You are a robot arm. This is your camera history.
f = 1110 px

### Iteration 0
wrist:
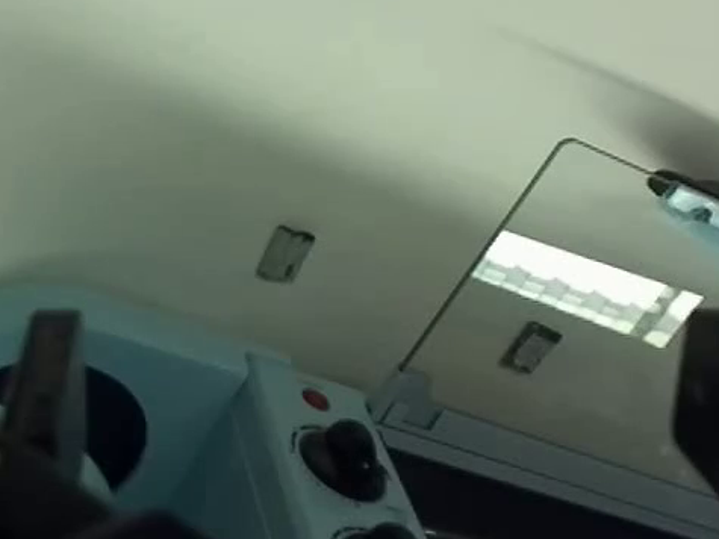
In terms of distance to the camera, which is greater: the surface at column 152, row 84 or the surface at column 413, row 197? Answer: The surface at column 413, row 197.
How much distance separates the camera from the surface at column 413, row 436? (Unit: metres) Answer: Roughly 0.540 m.
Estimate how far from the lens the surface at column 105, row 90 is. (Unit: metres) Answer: Roughly 0.426 m.
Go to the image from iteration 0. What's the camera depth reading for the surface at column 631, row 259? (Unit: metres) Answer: Roughly 0.547 m.
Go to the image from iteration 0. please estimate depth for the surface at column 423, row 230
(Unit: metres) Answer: Roughly 0.507 m.

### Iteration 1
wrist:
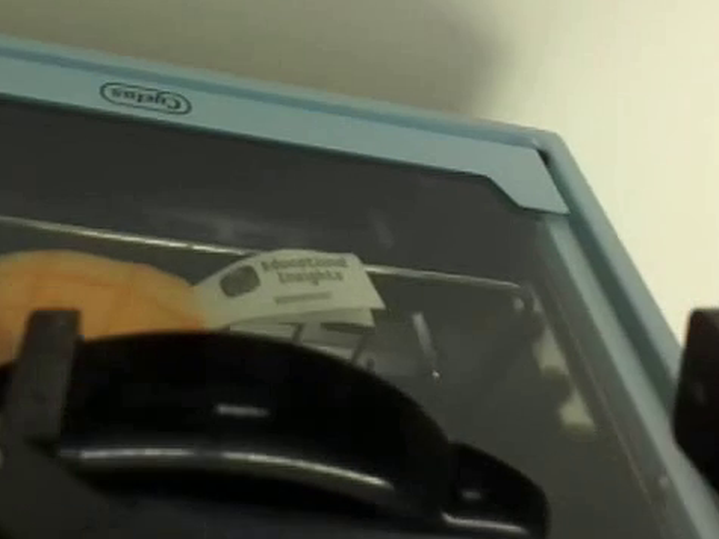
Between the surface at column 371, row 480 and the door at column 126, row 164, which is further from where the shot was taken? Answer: The door at column 126, row 164.
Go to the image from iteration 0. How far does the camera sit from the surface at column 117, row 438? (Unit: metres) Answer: Roughly 0.481 m.
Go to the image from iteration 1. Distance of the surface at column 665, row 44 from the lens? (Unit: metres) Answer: Roughly 0.392 m.
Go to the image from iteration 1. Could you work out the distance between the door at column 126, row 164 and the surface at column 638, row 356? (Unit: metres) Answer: Roughly 0.139 m.
